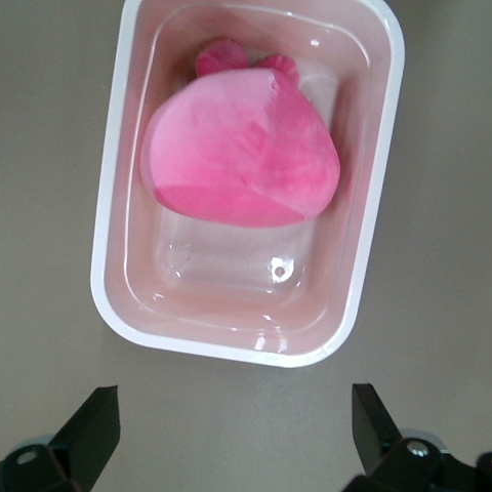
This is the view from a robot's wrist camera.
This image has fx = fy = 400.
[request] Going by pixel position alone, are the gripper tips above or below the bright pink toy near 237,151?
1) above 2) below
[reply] 2)
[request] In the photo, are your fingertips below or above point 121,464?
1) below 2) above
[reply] 2)
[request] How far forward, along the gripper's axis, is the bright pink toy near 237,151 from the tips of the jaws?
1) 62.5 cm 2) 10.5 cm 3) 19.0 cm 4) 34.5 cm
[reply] 3)
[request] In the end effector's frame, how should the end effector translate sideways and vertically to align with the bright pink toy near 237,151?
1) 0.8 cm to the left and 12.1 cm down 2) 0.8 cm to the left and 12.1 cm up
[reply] 2)
